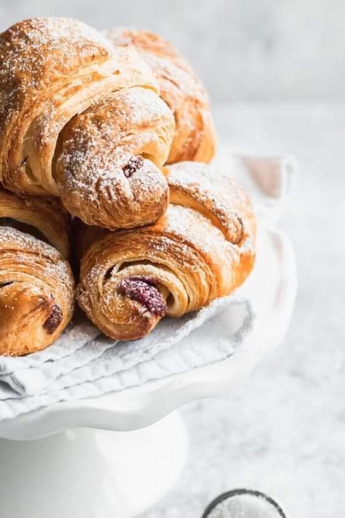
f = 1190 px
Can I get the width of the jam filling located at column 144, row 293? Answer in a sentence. Edge to edge, the jam filling located at column 144, row 293 spans 0.013 metres.
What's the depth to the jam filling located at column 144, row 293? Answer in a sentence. The distance from the camera to the jam filling located at column 144, row 293 is 0.558 metres.
